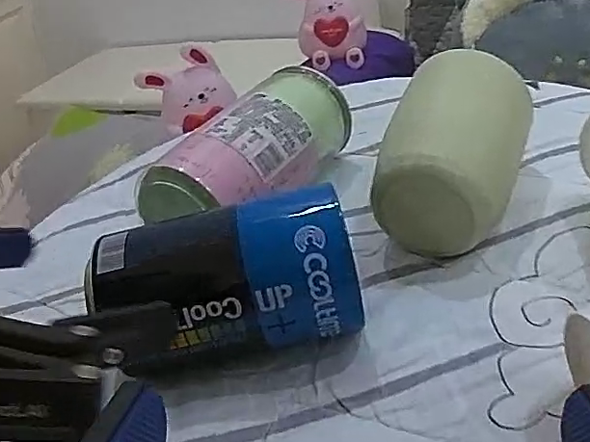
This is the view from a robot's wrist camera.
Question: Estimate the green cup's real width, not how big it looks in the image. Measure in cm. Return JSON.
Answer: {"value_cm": 6.8}

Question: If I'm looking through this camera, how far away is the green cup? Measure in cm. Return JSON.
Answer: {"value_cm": 26.3}

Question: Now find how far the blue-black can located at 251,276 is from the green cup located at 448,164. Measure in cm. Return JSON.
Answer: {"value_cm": 10.2}

